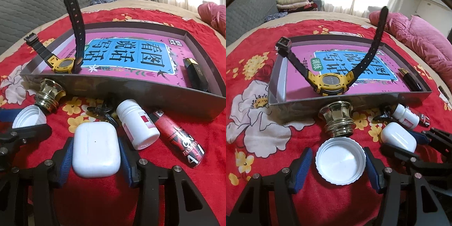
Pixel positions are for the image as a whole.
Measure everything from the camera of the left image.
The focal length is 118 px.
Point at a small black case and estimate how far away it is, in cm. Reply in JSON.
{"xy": [195, 74], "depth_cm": 10.5}
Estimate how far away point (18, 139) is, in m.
0.091
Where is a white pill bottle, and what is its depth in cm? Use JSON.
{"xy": [137, 123], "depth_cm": 9.4}
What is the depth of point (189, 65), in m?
0.117
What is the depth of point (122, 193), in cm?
7.8
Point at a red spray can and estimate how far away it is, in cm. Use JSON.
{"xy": [178, 140], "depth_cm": 9.2}
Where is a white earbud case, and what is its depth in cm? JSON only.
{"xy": [96, 148], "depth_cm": 9.8}
